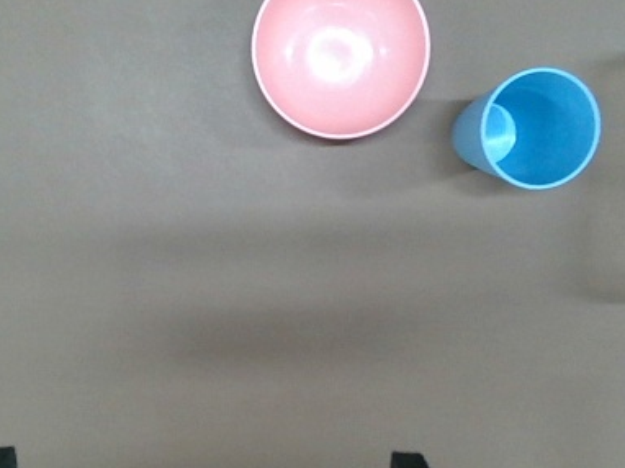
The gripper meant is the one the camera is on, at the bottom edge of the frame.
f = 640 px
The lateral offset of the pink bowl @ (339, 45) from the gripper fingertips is 8.7 cm to the right.
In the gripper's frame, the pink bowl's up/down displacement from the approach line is 17.3 cm up.
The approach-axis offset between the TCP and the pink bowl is 37.9 cm.
